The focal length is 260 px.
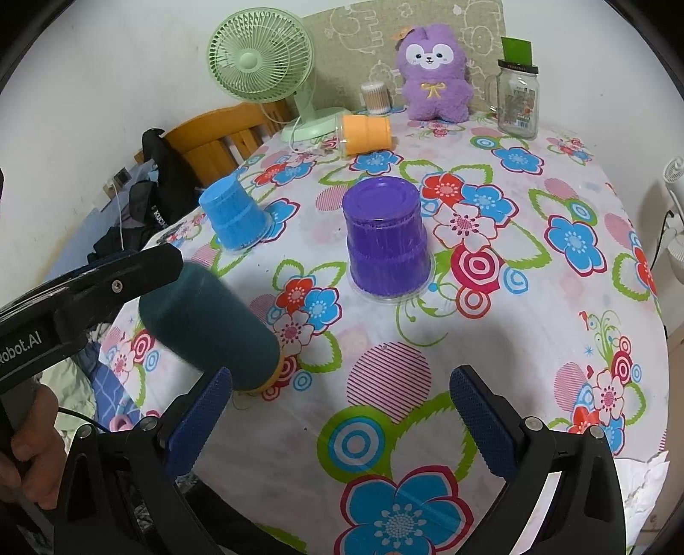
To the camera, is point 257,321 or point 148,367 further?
point 148,367

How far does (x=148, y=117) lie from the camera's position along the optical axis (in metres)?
0.71

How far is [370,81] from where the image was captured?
0.46 m

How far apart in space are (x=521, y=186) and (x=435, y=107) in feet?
0.83

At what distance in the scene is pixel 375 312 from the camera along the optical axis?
0.693ft

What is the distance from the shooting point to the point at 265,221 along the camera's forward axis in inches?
12.19

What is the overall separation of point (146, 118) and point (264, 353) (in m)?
1.25

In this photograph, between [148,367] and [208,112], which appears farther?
[208,112]

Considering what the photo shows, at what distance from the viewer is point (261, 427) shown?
17.8 centimetres

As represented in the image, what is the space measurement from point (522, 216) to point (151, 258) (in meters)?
0.32

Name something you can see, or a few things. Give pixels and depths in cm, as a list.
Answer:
- flowered tablecloth (534,341): 15.6 cm

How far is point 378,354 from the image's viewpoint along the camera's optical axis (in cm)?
19.0

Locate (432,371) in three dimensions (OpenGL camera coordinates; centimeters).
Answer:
(6.5, -5.5, -17.1)

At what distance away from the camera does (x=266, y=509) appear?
0.448 feet

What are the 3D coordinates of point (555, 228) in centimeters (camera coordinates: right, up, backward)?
(22.9, 6.8, -20.5)

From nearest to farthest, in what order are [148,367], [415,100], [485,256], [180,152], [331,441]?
[331,441], [485,256], [148,367], [415,100], [180,152]

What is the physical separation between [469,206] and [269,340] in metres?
0.24

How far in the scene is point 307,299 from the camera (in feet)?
0.78
